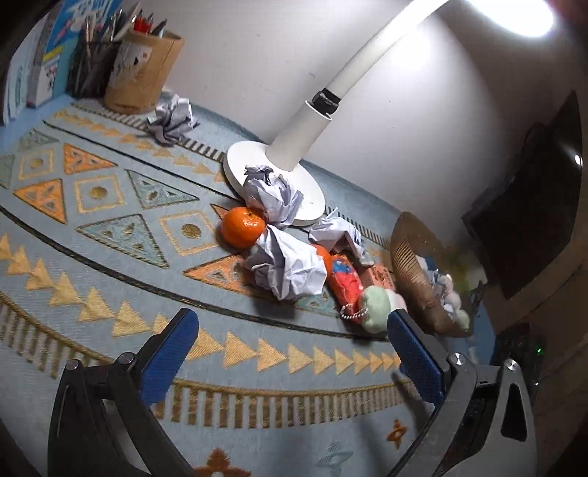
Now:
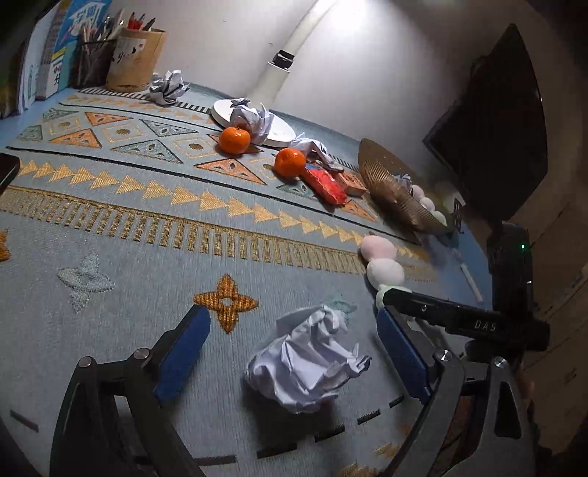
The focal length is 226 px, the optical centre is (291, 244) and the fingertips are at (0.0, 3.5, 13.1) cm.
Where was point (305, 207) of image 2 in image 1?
[322, 331]
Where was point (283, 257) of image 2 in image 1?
[285, 416]
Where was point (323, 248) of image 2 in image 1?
[333, 393]
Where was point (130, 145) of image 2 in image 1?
[102, 224]
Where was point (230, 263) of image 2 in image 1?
[222, 435]
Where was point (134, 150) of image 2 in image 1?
[105, 237]
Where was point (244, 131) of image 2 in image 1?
[259, 219]
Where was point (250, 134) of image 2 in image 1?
[267, 223]
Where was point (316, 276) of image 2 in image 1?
[318, 430]
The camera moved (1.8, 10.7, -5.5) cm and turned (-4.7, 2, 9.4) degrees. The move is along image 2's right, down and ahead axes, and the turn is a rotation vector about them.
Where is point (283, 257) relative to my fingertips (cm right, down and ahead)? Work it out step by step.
In image 1: (285, 416)
Lens distortion: too large to triangulate
Depth ≈ 19.8 cm
Right of the camera = (x - centre x) * depth / focal length = (283 - 291) * 19.8 / 226 = -0.7 cm
Down from the camera = (y - centre y) * depth / focal length = (257 - 244) * 19.8 / 226 = 1.1 cm
Offset = (right, down, depth) - fingertips = (-0.7, 1.1, 19.8) - (0.0, 3.5, 13.1) = (-0.7, -2.4, 6.7) cm
Between the fingers? no
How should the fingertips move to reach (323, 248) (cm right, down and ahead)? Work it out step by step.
In image 1: (333, 393)
Lens distortion: too large to triangulate
Depth ≈ 23.5 cm
Right of the camera = (x - centre x) * depth / focal length = (323 - 291) * 23.5 / 226 = 3.3 cm
Down from the camera = (y - centre y) * depth / focal length = (248 - 244) * 23.5 / 226 = 0.4 cm
Offset = (right, down, depth) - fingertips = (3.3, 0.4, 23.5) - (0.0, 3.5, 13.1) = (3.3, -3.1, 10.4) cm
Between the fingers? no
